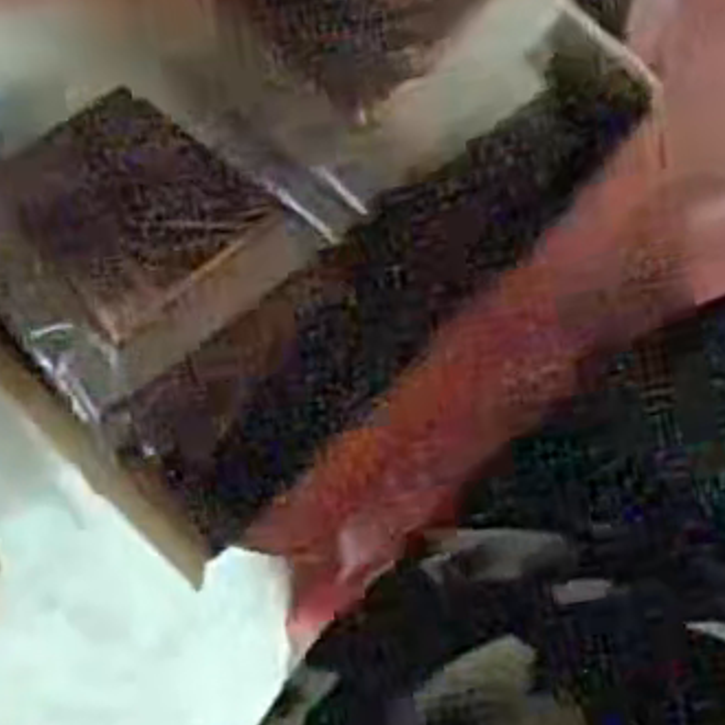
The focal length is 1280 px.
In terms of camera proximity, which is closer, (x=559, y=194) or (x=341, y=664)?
(x=341, y=664)

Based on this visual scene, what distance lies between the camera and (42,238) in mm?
696

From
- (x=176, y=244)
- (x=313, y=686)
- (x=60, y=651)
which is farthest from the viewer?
(x=60, y=651)

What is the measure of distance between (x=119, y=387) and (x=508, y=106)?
0.269 metres

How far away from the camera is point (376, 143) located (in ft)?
2.375

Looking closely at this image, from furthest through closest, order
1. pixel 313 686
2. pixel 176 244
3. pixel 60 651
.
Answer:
pixel 60 651, pixel 176 244, pixel 313 686

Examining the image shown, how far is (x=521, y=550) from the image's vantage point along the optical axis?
0.412m

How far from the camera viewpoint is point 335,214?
2.377 ft

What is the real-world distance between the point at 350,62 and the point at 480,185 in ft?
0.335

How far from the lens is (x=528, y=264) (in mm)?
768

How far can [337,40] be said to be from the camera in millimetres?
731

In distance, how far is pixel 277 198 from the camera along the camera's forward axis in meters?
0.722

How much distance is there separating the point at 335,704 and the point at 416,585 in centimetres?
4.9

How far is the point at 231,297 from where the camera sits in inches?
28.28

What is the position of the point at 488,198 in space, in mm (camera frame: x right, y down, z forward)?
(73, -95, 743)

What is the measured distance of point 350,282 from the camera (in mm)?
735

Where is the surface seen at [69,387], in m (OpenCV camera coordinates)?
(-0.164, 0.014, 0.708)

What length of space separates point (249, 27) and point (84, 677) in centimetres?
57.9

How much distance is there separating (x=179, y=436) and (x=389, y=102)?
8.81 inches

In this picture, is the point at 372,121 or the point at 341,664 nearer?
the point at 341,664

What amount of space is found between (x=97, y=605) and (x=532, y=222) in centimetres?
51.7

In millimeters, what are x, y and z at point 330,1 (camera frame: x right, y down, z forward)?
(-18, -208, 735)

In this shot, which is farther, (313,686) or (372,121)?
(372,121)
